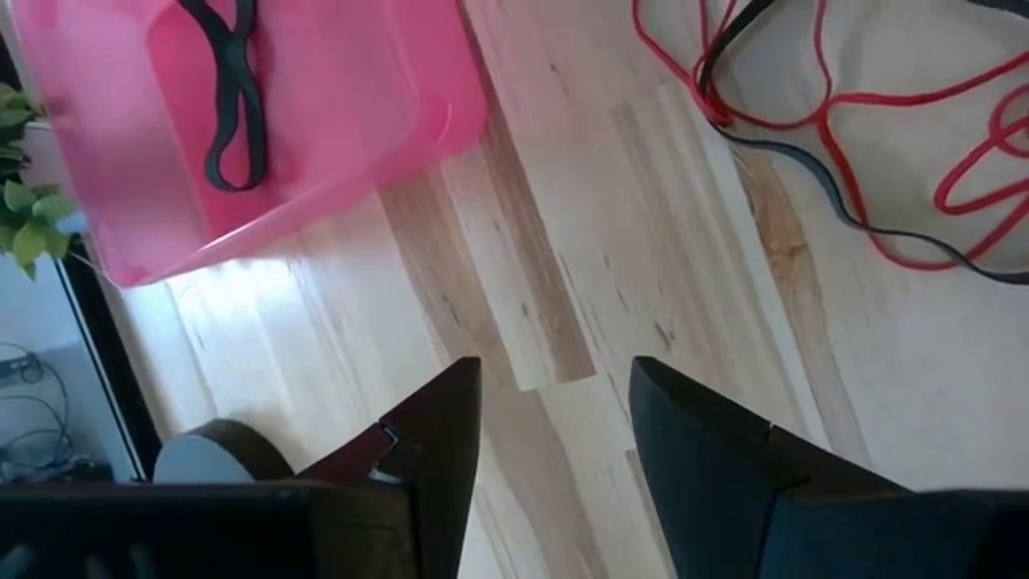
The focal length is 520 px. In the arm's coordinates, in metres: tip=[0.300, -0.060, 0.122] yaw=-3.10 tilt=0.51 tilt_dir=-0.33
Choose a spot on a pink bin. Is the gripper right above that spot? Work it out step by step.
Pink bin: at (362, 63)
Spot straight below the gripper: (685, 290)
Gap right in the picture ≈ -0.169 m
Gap up in the picture ≈ 0.112 m
Picture right, in the arm's axes = (cos(yaw), sin(yaw)) = (cos(-3.10), sin(-3.10)) = (-0.999, -0.042)
Picture up, in the arm's axes = (-sin(yaw), cos(yaw)) = (0.042, -0.999)
Move = gap right × picture right + gap up × picture up = -0.169 × (-0.999, -0.042) + 0.112 × (0.042, -0.999) = (0.174, -0.105) m
Goal = tip + move = (0.300, -0.060) + (0.174, -0.105) = (0.474, -0.165) m
Distance to move = √(0.174² + (-0.105)²) = 0.203 m
Lined up (within 0.02 m)? 0.203 ≥ 0.02, so no
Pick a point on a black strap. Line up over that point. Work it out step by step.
Black strap: at (237, 89)
Spot straight below the gripper: (685, 290)
Gap right in the picture ≈ -0.263 m
Gap up in the picture ≈ 0.108 m
Picture right, in the arm's axes = (cos(yaw), sin(yaw)) = (cos(-3.10), sin(-3.10)) = (-0.999, -0.042)
Picture up, in the arm's axes = (-sin(yaw), cos(yaw)) = (0.042, -0.999)
Move = gap right × picture right + gap up × picture up = -0.263 × (-0.999, -0.042) + 0.108 × (0.042, -0.999) = (0.267, -0.097) m
Goal = tip + move = (0.300, -0.060) + (0.267, -0.097) = (0.567, -0.157) m
Distance to move = √(0.267² + (-0.097)²) = 0.284 m
Lined up before the move (within 0.02 m)? 0.284 ≥ 0.02, so no
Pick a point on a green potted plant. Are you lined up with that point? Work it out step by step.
Green potted plant: at (37, 206)
Spot straight below the gripper: (685, 290)
Gap right in the picture ≈ -0.364 m
Gap up in the picture ≈ 0.039 m
Picture right, in the arm's axes = (cos(yaw), sin(yaw)) = (cos(-3.10), sin(-3.10)) = (-0.999, -0.042)
Picture up, in the arm's axes = (-sin(yaw), cos(yaw)) = (0.042, -0.999)
Move = gap right × picture right + gap up × picture up = -0.364 × (-0.999, -0.042) + 0.039 × (0.042, -0.999) = (0.365, -0.024) m
Goal = tip + move = (0.300, -0.060) + (0.365, -0.024) = (0.665, -0.084) m
Distance to move = √(0.365² + (-0.024)²) = 0.366 m
Lined up (within 0.02 m)? 0.366 ≥ 0.02, so no
